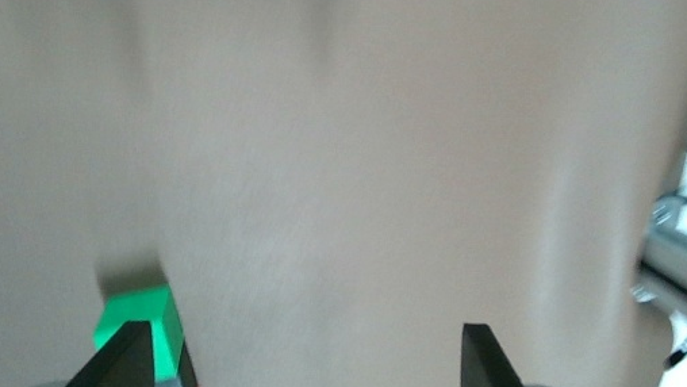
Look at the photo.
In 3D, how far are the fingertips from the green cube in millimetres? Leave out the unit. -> 151
